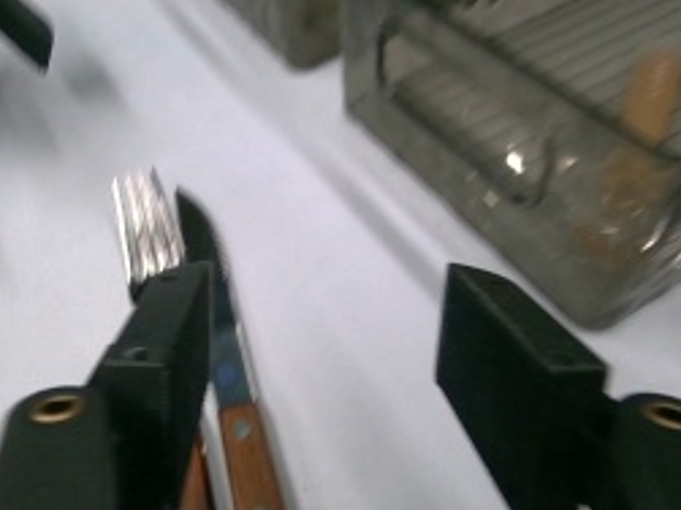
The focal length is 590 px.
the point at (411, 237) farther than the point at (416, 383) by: 3.7 cm
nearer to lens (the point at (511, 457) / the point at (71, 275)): the point at (511, 457)
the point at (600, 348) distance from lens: 19.9 cm
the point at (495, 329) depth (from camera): 8.7 cm
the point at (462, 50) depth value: 18.3 cm
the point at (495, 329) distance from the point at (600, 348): 13.0 cm
